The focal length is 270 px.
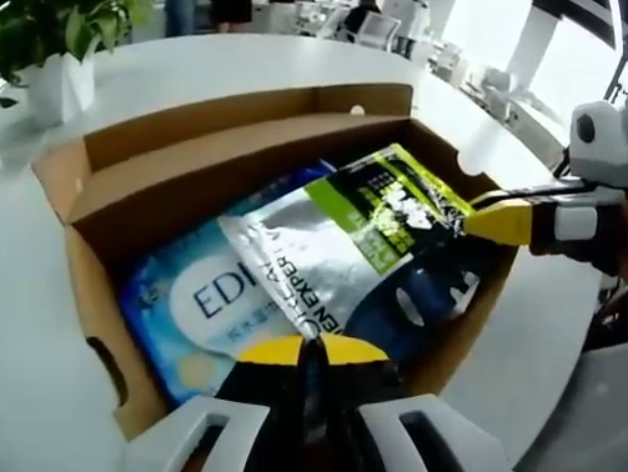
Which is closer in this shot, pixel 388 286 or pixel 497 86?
pixel 388 286

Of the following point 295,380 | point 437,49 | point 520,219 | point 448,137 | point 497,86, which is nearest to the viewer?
point 295,380

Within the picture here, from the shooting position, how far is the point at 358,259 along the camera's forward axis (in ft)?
0.465

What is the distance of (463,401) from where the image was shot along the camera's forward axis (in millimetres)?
159

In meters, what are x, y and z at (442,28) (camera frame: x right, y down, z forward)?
(2.618, -4.140, 3.630)

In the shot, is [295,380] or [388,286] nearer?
[295,380]

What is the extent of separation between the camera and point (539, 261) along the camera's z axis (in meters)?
0.285

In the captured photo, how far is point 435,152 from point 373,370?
0.692 ft

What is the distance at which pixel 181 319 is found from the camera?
0.422ft

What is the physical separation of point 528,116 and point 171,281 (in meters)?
2.498

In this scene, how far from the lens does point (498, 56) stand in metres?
3.135

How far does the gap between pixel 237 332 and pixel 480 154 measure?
0.539 meters

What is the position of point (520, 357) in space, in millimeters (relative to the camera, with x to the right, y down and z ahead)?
(209, 129, 188)

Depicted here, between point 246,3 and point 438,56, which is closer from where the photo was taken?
point 246,3

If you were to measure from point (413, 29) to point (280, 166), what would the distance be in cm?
389.4

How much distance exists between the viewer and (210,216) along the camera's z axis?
158 mm

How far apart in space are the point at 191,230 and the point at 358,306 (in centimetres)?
10.8

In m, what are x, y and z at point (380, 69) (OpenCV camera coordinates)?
(0.200, -0.496, 0.663)

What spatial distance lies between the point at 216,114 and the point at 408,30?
376.9cm

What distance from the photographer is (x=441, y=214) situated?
166 mm

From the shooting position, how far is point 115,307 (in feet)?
0.350

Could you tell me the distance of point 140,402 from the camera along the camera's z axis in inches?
2.77

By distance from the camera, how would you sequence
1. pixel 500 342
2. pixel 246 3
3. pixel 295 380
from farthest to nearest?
1. pixel 246 3
2. pixel 500 342
3. pixel 295 380
